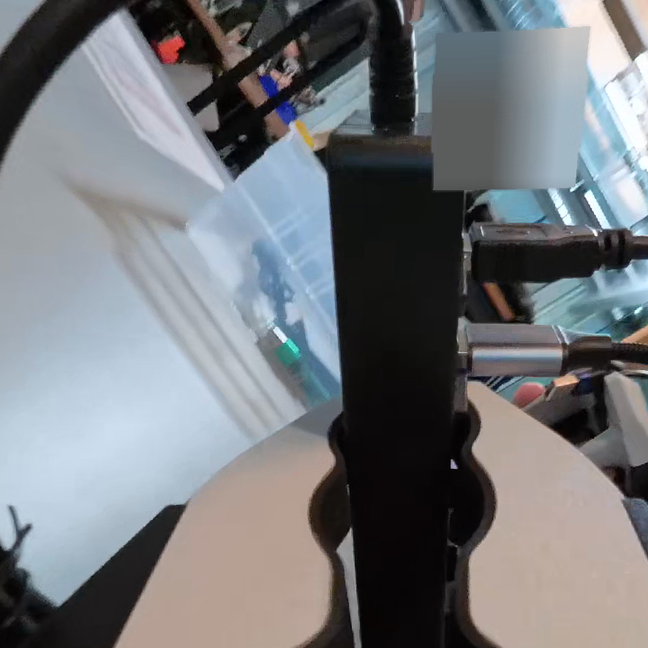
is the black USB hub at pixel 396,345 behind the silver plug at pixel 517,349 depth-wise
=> No.
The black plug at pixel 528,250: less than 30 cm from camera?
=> Yes.
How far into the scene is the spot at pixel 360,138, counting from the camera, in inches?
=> Approx. 3.6 in.
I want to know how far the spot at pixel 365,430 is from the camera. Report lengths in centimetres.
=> Approx. 10.5 cm.
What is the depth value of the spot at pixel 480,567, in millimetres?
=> Approx. 74 mm.
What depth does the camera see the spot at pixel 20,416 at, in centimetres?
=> Approx. 17.6 cm.
